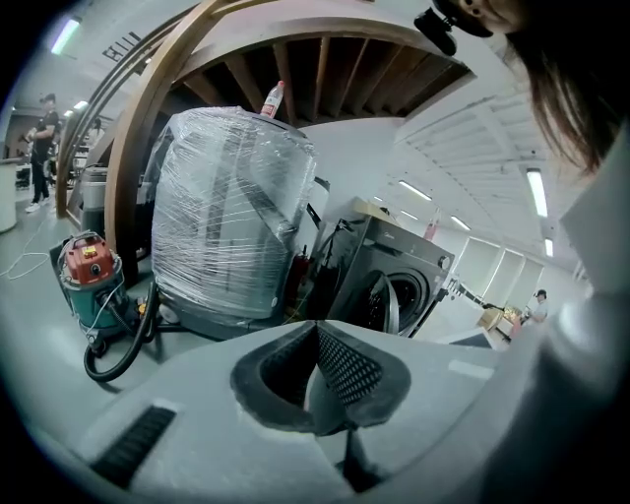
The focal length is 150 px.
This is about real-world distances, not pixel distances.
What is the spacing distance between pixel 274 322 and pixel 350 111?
2.275 metres

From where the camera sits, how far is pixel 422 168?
2.677 m

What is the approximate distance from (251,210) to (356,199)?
1.731 metres

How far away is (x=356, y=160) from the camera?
1750 millimetres

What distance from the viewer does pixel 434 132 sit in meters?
1.556

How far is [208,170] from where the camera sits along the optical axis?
0.415m

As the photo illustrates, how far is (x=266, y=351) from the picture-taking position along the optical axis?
2.67 inches

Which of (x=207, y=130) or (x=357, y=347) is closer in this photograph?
(x=357, y=347)

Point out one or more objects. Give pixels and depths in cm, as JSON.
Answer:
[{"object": "washing machine", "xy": [393, 265], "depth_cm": 61.3}]

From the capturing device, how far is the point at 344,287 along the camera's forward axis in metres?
0.643

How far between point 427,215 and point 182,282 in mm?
6568

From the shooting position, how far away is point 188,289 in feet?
1.707

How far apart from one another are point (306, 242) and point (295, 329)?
1.360m

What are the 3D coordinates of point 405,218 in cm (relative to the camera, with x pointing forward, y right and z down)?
(529.1, 355.4, -118.7)

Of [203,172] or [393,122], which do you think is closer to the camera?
[203,172]

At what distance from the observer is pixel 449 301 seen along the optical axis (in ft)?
8.735

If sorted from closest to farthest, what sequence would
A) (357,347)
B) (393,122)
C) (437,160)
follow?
(357,347) → (393,122) → (437,160)

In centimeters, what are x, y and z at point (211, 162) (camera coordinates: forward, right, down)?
(40.9, -35.6, -29.3)
